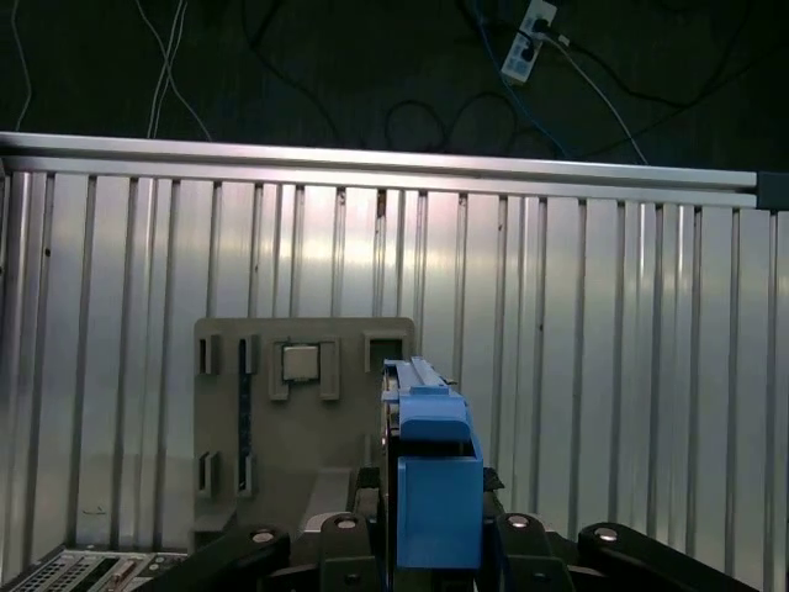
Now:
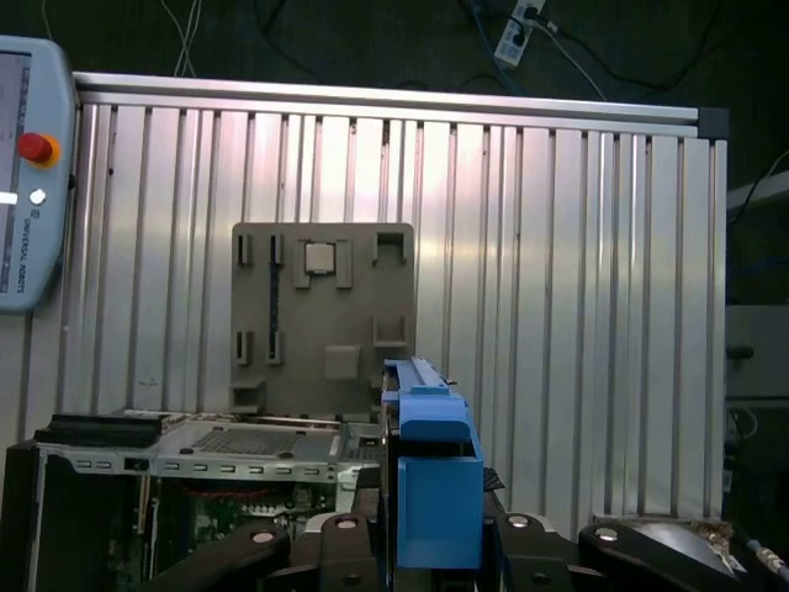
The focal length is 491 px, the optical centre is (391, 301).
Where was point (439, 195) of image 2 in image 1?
[446, 277]
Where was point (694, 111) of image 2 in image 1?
[752, 176]
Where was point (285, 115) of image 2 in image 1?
[259, 184]
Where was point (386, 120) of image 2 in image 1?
[381, 189]
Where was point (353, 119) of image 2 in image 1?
[341, 187]
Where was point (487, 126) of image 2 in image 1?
[504, 196]
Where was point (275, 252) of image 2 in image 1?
[245, 358]
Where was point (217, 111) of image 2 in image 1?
[176, 180]
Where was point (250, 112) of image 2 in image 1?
[216, 181]
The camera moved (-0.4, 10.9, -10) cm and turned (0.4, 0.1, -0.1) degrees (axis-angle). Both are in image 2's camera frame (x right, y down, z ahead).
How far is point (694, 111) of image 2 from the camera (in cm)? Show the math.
In image 1: (752, 176)
Lens distortion: small
With the camera's turn undone = (752, 176) rotated by (-0.4, -0.1, 0.1) degrees = (750, 180)
Parallax in y = 180 - 111 = 69 px
Pixels from centre = 180 - 301 = -121 px
Depth = (focal length * move down - pixels from centre * move ahead) / parallax = (491 * 10.9 - (-121) * (-10)) / 69 = (5351.9 - 1210) / 69 = 4141.9 / 69 = 60.0 cm
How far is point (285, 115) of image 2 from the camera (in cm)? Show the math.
In image 1: (259, 184)
Lens distortion: small
With the camera's turn undone = (259, 184) rotated by (-0.4, -0.1, 0.1) degrees = (258, 187)
Parallax in y = 187 - 115 = 72 px
Pixels from centre = 187 - 301 = -114 px
Depth = (focal length * move down - pixels from centre * move ahead) / parallax = (491 * 10.9 - (-114) * (-10)) / 72 = (5351.9 - 1140) / 72 = 4211.9 / 72 = 58.5 cm
